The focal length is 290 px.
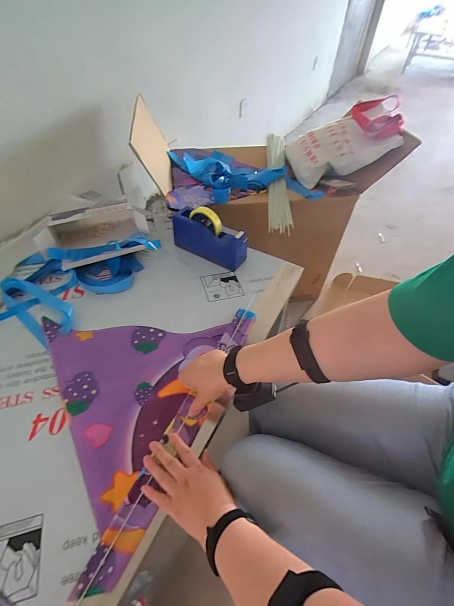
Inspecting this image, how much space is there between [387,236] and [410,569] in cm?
156.7

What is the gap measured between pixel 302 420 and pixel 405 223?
5.223ft

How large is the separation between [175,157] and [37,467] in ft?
3.152

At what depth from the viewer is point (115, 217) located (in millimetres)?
858

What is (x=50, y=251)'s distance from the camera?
71.7 cm

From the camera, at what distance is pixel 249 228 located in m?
0.930

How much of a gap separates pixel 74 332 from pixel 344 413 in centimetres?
54.8

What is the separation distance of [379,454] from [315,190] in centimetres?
77.1

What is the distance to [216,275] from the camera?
2.467 feet

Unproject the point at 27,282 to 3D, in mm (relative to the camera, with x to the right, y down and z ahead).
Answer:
(-467, -47, 677)

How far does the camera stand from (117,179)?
1.084 metres

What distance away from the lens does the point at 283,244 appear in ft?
3.289

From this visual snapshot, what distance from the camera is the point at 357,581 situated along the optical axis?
12.84 inches

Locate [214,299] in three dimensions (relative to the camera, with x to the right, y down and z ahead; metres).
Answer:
(-0.030, -0.009, 0.702)

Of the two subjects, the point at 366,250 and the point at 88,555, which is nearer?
the point at 88,555

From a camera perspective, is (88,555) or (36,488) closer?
(88,555)

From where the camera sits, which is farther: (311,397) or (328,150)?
(328,150)

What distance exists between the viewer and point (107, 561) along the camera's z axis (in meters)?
0.394

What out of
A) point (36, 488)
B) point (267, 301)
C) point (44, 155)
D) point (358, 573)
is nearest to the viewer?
point (358, 573)

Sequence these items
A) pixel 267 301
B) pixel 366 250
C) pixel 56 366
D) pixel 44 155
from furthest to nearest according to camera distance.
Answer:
pixel 366 250 > pixel 44 155 > pixel 267 301 > pixel 56 366

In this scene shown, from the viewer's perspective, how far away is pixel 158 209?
52.01 inches

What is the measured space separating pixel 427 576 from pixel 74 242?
91.1cm

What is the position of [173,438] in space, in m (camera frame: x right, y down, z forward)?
(-0.090, 0.229, 0.490)
